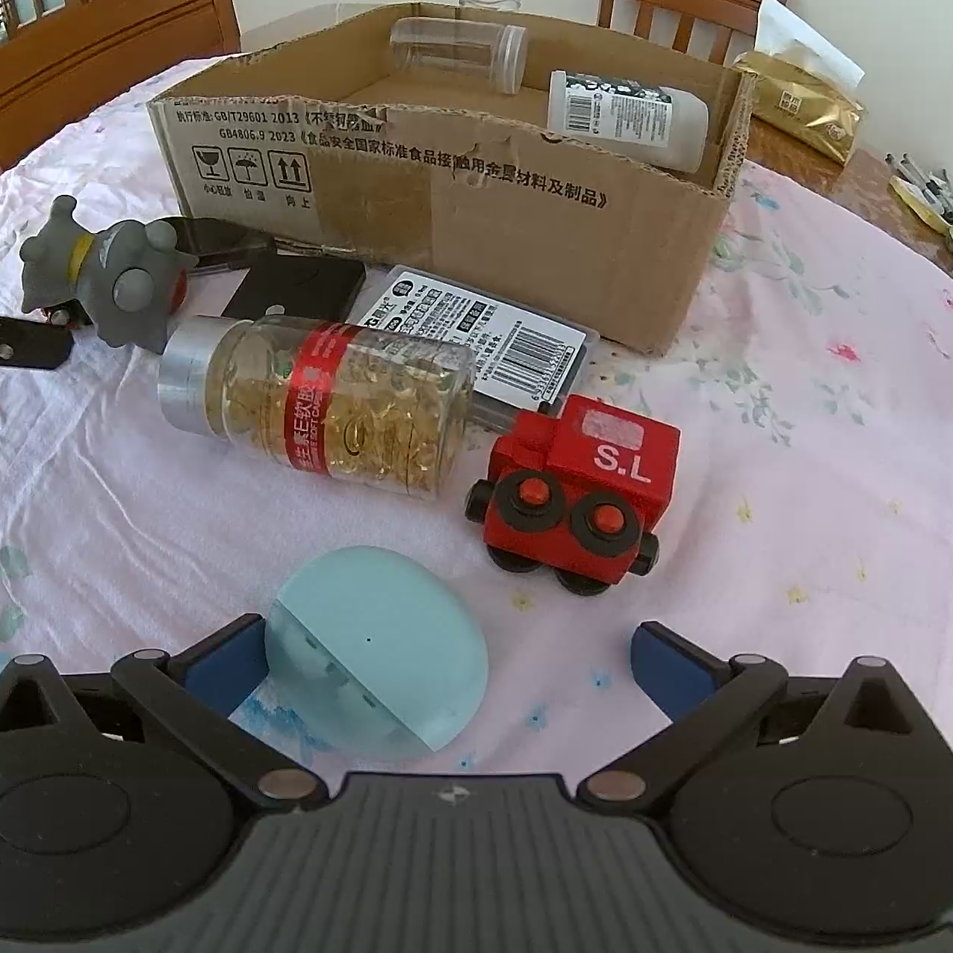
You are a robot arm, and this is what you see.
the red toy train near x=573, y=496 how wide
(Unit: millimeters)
~50 mm.
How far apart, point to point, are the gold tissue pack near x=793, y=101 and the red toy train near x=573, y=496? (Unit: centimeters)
~48.3 cm.
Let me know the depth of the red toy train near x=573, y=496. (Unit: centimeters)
~14.7 cm.
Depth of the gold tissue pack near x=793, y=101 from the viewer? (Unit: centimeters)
~33.4 cm.
